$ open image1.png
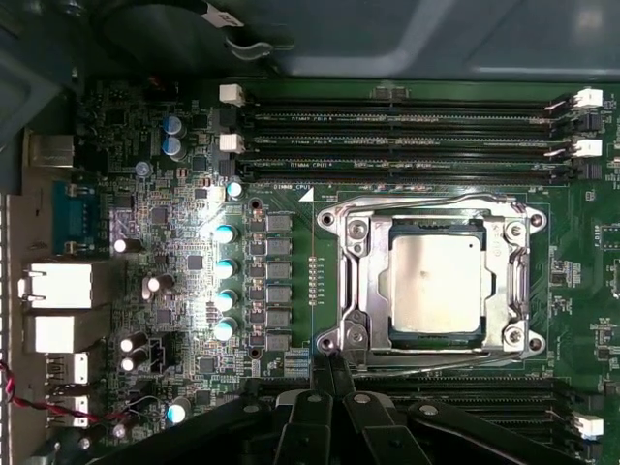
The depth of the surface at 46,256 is 153 mm.
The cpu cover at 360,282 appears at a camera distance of 167 mm.
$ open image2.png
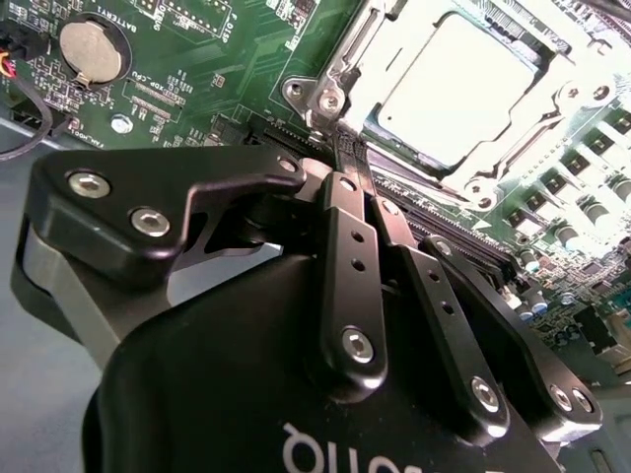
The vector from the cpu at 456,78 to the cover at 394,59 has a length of 22 mm.
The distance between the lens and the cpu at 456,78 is 130 mm.
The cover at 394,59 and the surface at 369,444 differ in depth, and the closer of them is the surface at 369,444.
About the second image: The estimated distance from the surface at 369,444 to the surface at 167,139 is 136 mm.
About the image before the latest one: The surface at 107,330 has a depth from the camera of 168 mm.
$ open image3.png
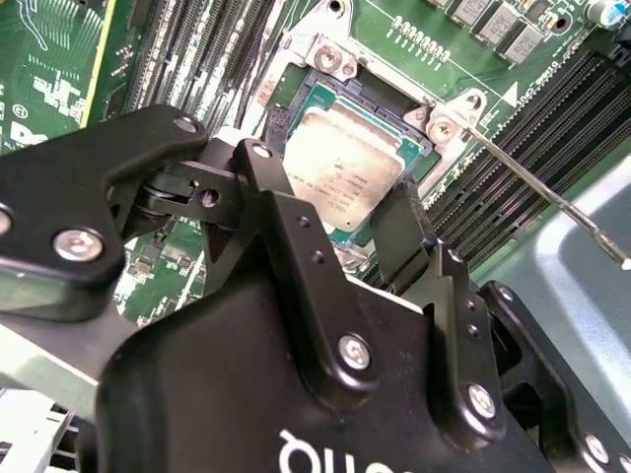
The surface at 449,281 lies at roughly 106 mm from the camera.
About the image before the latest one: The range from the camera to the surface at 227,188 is 97 mm.
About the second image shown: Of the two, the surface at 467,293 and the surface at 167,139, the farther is the surface at 167,139.
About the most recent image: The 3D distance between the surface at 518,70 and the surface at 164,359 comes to 135 mm.
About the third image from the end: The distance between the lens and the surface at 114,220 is 171 mm.
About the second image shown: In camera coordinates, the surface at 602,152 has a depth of 148 mm.
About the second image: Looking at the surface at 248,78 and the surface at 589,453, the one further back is the surface at 589,453.
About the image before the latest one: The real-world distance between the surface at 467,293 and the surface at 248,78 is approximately 104 mm.
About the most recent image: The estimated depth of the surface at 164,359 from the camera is 57 mm.
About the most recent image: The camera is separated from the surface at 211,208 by 108 mm.
